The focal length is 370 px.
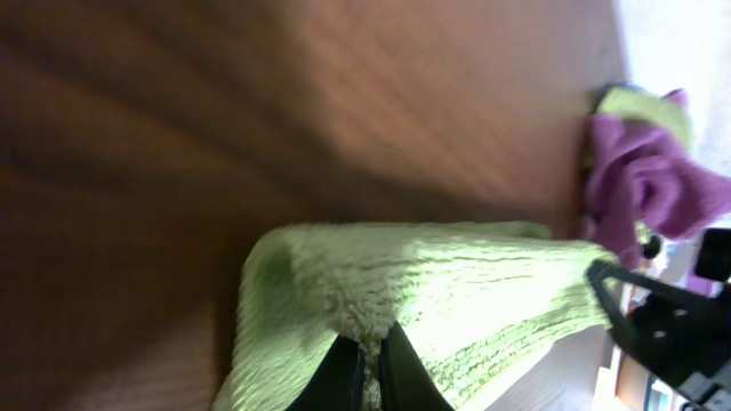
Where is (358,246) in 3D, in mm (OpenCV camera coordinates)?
(-3, 13, 116)

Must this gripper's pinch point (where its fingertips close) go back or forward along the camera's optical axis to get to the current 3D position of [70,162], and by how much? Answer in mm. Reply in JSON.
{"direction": "back", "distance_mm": 18}

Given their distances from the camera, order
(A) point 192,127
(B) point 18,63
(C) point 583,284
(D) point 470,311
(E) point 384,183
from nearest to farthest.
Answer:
(B) point 18,63 < (A) point 192,127 < (E) point 384,183 < (D) point 470,311 < (C) point 583,284

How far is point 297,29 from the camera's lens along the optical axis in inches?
4.52

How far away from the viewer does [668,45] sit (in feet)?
1.826

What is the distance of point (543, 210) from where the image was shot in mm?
331

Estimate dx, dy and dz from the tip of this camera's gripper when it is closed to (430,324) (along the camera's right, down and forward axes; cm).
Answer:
(2.8, 1.9, 6.9)

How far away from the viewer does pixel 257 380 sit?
115 mm

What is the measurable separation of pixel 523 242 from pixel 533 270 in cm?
2.1

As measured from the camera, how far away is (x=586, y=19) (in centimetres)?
36.7

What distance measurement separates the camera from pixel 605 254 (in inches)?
11.34

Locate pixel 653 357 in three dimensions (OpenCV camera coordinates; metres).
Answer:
(0.200, 0.107, 0.258)

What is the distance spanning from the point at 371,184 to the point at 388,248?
37 mm

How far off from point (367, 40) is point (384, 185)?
0.057 m

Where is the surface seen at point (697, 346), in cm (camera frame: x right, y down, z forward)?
(22.4, 9.6, 25.0)

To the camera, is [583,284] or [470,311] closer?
[470,311]

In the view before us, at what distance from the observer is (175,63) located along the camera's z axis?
3.55 inches

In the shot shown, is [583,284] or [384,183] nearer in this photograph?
[384,183]

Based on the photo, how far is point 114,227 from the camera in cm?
8.5

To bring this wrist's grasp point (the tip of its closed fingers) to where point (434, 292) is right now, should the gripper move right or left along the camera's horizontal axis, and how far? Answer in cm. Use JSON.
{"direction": "right", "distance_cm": 2.8}

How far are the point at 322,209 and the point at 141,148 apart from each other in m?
0.061

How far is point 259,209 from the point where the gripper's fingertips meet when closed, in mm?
49

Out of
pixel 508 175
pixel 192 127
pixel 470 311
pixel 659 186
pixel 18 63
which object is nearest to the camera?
pixel 18 63

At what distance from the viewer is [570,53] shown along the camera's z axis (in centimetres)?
33.7

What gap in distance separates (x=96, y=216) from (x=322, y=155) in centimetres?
6.8

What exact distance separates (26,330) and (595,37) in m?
0.500

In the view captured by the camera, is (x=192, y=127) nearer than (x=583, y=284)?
Yes
